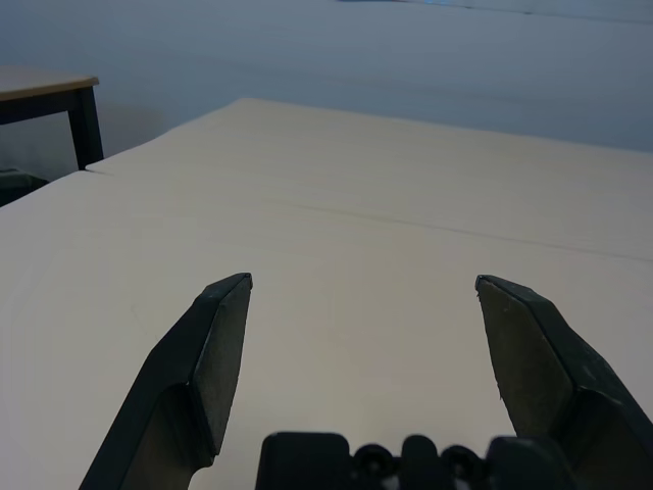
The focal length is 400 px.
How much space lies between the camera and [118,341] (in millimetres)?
255

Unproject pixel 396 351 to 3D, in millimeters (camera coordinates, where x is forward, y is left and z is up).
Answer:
(269, -47, -68)

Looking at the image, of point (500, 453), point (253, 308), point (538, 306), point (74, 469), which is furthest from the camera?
point (253, 308)

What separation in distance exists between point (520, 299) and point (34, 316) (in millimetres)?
300

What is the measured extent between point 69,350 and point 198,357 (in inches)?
8.57

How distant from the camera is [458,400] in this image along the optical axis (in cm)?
23.5

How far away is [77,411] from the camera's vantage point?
0.208 m

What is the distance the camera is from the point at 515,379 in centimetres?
9.6

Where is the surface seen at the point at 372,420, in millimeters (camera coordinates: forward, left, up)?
(219, -26, -93)

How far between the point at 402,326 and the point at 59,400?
0.216 metres

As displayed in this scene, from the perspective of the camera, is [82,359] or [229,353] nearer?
[229,353]

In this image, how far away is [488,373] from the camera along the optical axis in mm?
257

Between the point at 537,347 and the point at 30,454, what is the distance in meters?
0.222

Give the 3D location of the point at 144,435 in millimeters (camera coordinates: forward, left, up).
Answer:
(63, 29, -29)

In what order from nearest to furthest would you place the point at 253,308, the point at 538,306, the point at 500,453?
the point at 500,453 → the point at 538,306 → the point at 253,308

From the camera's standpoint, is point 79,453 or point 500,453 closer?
point 500,453

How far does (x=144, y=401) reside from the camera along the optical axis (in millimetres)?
68

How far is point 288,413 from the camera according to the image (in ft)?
0.714

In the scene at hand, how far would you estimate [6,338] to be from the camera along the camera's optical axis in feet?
0.818

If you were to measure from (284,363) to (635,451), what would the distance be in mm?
203

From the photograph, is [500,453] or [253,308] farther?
[253,308]

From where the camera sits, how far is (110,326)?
0.876 ft

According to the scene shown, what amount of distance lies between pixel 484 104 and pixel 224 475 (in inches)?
37.36
